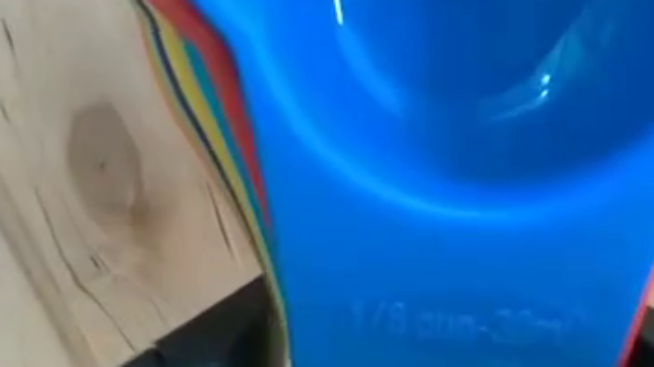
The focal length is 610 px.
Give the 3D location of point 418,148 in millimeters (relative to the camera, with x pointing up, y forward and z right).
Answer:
(4, 74, 11)

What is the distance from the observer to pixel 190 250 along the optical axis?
0.144m

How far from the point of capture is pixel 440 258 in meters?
0.065

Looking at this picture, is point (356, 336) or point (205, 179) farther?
point (205, 179)

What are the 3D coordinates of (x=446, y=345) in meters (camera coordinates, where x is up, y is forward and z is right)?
(-0.019, 0.068, 0.014)

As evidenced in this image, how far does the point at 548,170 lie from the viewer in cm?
6.7

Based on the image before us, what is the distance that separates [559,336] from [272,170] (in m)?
0.037

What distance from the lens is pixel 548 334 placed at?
0.067 m

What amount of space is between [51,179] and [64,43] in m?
0.031

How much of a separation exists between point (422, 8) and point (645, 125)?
0.031 metres

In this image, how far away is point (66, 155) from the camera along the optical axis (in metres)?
0.142

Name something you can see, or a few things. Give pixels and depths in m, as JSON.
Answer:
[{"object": "stacked handles", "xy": [461, 317], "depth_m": 0.067}]

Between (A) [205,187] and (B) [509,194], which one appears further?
(A) [205,187]

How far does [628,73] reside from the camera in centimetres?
6.7

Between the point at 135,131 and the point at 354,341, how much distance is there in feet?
0.295

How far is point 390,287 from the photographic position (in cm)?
6.6

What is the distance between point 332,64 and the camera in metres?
0.073
